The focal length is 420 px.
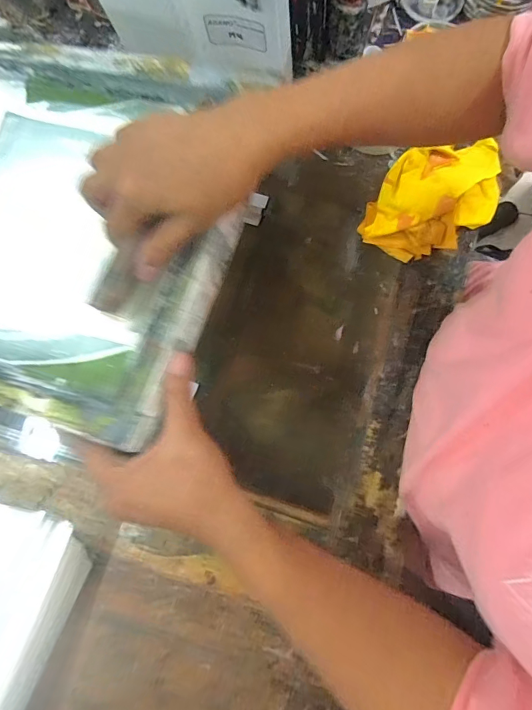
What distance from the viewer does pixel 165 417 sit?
0.354m

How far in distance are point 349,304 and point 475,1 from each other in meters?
0.453

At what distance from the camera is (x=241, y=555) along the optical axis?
333 mm

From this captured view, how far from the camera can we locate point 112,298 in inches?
12.49

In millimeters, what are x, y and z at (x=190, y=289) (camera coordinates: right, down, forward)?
(-59, -60, 349)

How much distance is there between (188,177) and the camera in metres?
0.272

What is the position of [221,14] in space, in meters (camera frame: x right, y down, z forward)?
(-0.044, -0.332, 0.359)

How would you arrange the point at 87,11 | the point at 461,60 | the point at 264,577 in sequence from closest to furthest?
1. the point at 461,60
2. the point at 264,577
3. the point at 87,11

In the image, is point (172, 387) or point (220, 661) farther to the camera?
point (220, 661)

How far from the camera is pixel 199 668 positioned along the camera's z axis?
44.8cm

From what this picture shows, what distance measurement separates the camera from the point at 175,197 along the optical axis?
0.279 metres

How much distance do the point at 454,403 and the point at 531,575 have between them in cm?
12.4

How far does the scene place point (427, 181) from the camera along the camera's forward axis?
0.434 metres

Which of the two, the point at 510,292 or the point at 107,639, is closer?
the point at 510,292

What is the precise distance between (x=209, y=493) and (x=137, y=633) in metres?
0.202

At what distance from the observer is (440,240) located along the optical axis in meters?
0.440

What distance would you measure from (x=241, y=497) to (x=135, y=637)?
8.16 inches

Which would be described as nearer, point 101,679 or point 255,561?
point 255,561

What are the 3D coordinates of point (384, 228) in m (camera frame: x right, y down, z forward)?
(0.138, -0.151, 0.449)

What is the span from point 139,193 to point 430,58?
0.220 meters

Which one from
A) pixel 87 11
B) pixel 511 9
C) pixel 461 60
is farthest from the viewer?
pixel 87 11

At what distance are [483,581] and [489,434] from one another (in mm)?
85

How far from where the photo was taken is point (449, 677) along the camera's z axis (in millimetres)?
334
